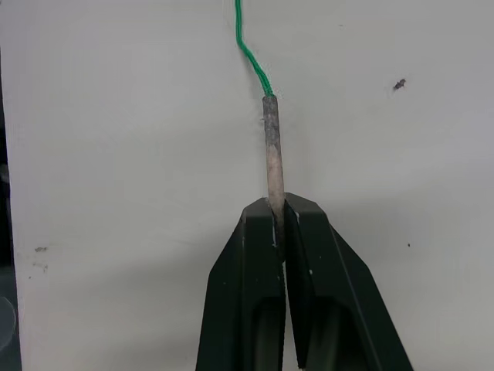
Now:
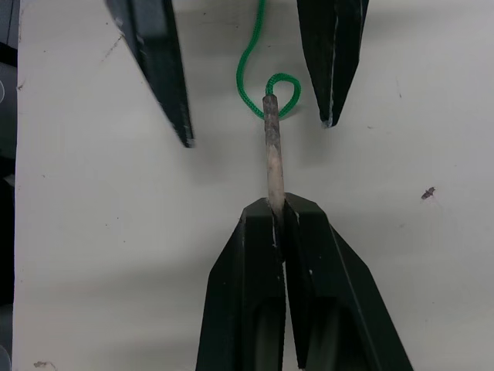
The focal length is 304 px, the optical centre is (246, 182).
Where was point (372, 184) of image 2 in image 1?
[346, 79]
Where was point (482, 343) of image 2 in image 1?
[453, 210]
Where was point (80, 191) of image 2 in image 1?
[67, 99]
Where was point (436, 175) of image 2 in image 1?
[406, 70]
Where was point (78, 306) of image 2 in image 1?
[72, 200]
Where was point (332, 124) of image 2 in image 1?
moved
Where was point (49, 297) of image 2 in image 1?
[44, 194]
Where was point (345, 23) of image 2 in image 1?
moved
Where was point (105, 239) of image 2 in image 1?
[94, 139]
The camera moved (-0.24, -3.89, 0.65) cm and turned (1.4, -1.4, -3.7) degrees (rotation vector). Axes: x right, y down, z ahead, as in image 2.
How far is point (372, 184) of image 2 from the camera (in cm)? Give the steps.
Same point in image 1: (346, 79)
Lens distortion: small
With the camera's turn undone = (346, 79) rotated by (-1.4, 1.4, 3.7) degrees = (360, 93)
Shift in y = 93 − 184 = -91 px
Pixels from centre = 93 − 182 = -89 px
Depth = (focal length × move down − pixels from centre × move ahead) / shift = (304 × (-3.89) − (-89) × 0.65) / (-91) = (-1182.56 − (-57.85)) / (-91) = -1124.71 / (-91) = 12.4 cm
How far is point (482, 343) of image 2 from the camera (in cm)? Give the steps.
Same point in image 1: (453, 210)
Lens distortion: small
With the camera's turn undone = (453, 210) rotated by (-1.4, 1.4, 3.7) degrees = (462, 232)
Shift in y = 232 − 343 = -111 px
Pixels from centre = 232 − 182 = 50 px
Depth = (focal length × move down − pixels from centre × move ahead) / shift = (304 × (-3.89) − 50 × 0.65) / (-111) = (-1182.56 − 32.5) / (-111) = -1215.06 / (-111) = 10.9 cm
